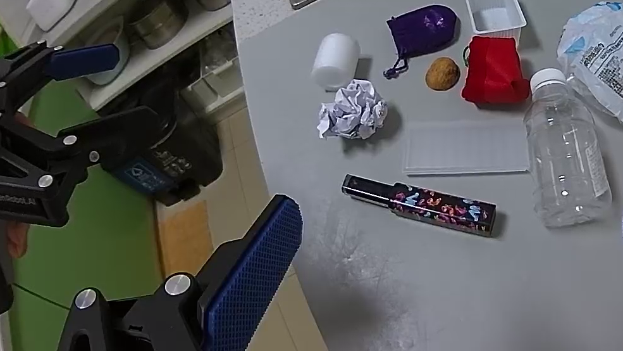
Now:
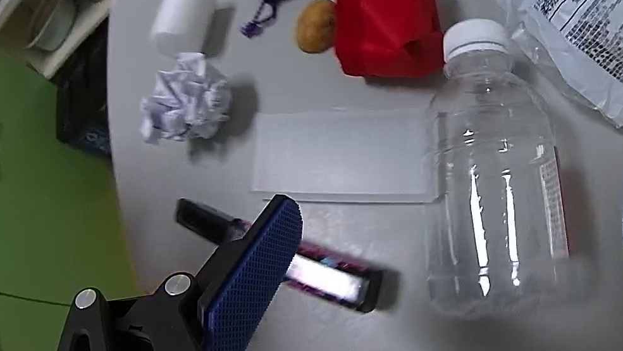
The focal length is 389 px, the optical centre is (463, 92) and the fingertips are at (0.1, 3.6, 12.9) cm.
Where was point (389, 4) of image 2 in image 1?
[501, 58]
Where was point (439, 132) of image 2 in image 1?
[527, 134]
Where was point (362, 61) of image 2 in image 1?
[483, 91]
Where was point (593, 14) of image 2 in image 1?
[611, 65]
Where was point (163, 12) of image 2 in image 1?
[324, 53]
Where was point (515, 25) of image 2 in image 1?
[568, 74]
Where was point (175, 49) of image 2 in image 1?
[332, 81]
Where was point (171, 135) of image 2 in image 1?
[340, 133]
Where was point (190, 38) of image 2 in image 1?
[347, 73]
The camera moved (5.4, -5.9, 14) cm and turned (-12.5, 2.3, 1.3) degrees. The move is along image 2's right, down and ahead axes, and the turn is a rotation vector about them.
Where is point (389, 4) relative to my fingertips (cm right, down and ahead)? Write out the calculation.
Same point in image 1: (501, 58)
Lens distortion: small
Without the rotation = (501, 58) rotated by (12.5, -2.3, -1.3) degrees = (485, -31)
Disparity in x = 485 - 389 = 96 px
Pixels from centre = 485 - 463 = 22 px
Depth = (focal length * move right - pixels from centre * move ahead) / disparity = (389 * 5.4 - 22 * 14) / 96 = (2100.6 - 308) / 96 = 1792.6 / 96 = 18.7 cm
Right of the camera = (x - centre x) * depth / focal length = (389 - 463) * 18.7 / 389 = -3.6 cm
Down from the camera = (y - centre y) * depth / focal length = (4 - 92) * 18.7 / 389 = -4.2 cm
From the fingertips = (right, down, depth) - fingertips = (-3.6, -4.2, 18.7) - (0.1, 3.6, 12.9) = (-3.7, -7.8, 5.8) cm
Between the fingers? no
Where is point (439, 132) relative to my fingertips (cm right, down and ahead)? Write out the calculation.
Same point in image 1: (527, 134)
Lens distortion: small
Without the rotation = (527, 134) rotated by (12.5, -2.3, -1.3) degrees = (511, 48)
Disparity in y = 48 - 132 = -84 px
Pixels from centre = 48 - 92 = -44 px
Depth = (focal length * move down - pixels from centre * move ahead) / disparity = (389 * (-5.9) - (-44) * 14) / (-84) = (-2295.1 - (-616)) / (-84) = -1679.1 / (-84) = 20.0 cm
Right of the camera = (x - centre x) * depth / focal length = (439 - 463) * 20.0 / 389 = -1.2 cm
Down from the camera = (y - centre y) * depth / focal length = (132 - 92) * 20.0 / 389 = 2.1 cm
From the fingertips = (right, down, depth) - fingertips = (-1.2, 2.1, 20.0) - (0.1, 3.6, 12.9) = (-1.3, -1.5, 7.1) cm
Between the fingers? no
